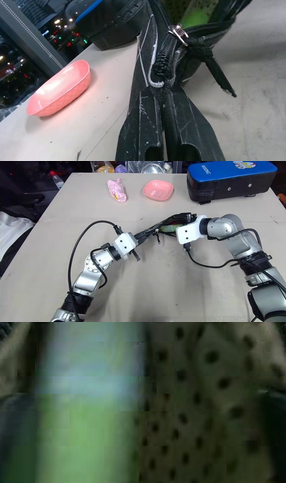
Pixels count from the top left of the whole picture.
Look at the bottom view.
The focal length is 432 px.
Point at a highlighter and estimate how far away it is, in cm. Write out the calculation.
Position in the image: (90, 370)
Edge pixels: (44, 352), (143, 360)
Size in pixels = √((143 - 44)² + (360 - 352)²) = 99 px
Physical size ≈ 2.6 cm
Distance from the camera = focal length · physical size / size in pixels = 432 · 2.6 / 99 = 11.3 cm
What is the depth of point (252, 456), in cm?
10.0
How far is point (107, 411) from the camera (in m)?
0.105
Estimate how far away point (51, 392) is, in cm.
10.3
